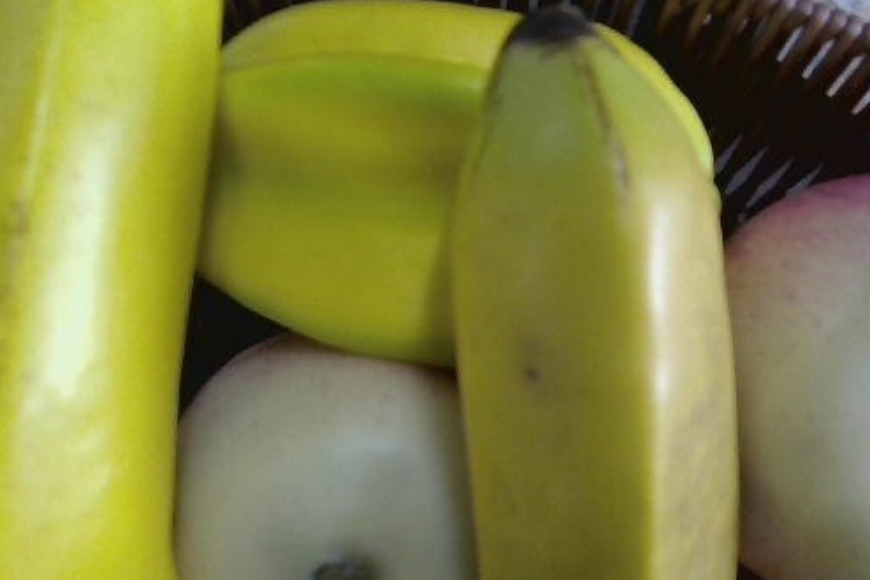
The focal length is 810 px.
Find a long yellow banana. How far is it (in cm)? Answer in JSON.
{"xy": [589, 283], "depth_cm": 10.1}
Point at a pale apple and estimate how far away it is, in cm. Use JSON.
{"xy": [324, 540], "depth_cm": 12.8}
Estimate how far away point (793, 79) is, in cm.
15.6
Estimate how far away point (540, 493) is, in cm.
10.9
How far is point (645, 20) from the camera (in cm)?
15.4
